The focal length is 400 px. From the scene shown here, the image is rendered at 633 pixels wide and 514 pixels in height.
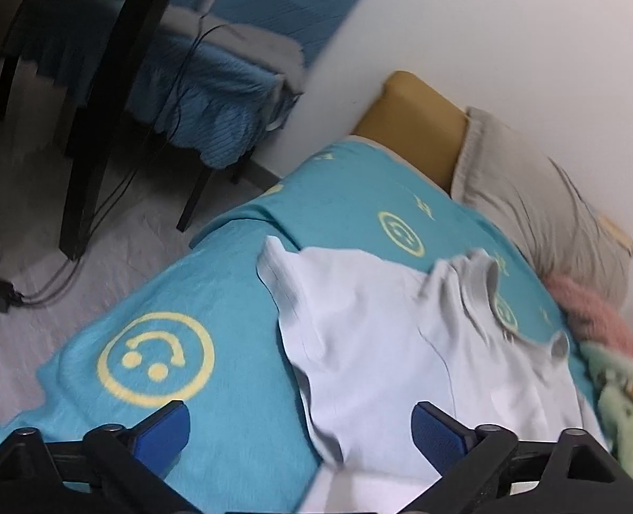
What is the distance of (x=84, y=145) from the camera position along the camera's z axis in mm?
536

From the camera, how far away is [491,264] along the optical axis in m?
0.456

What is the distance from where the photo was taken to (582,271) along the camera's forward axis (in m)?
0.859

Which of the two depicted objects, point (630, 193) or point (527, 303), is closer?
point (527, 303)

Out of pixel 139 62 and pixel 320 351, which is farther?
pixel 139 62

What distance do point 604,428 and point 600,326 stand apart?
0.860 ft

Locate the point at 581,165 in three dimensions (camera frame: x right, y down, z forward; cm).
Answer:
(76.7, -29.5, 94.1)

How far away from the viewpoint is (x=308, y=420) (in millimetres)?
205

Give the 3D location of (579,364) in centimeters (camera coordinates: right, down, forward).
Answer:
(54.8, 20.0, 66.0)

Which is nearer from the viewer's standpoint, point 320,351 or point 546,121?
point 320,351

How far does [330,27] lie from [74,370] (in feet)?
3.434

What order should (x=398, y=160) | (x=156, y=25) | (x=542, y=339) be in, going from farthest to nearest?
(x=398, y=160) > (x=542, y=339) > (x=156, y=25)

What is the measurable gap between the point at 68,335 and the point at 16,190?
41.8 centimetres

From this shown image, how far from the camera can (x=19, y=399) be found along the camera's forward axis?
42.6 cm

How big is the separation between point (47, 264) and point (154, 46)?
469 mm

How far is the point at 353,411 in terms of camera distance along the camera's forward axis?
223 mm

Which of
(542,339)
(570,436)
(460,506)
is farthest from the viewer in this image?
(542,339)

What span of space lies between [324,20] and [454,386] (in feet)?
3.266

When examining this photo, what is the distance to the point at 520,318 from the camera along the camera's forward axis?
0.577 m

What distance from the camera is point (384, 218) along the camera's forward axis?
1.681ft

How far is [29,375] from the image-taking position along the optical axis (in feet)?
1.517

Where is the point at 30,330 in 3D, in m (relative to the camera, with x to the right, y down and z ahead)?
(-0.468, 0.104, 0.513)

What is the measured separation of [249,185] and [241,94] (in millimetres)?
521
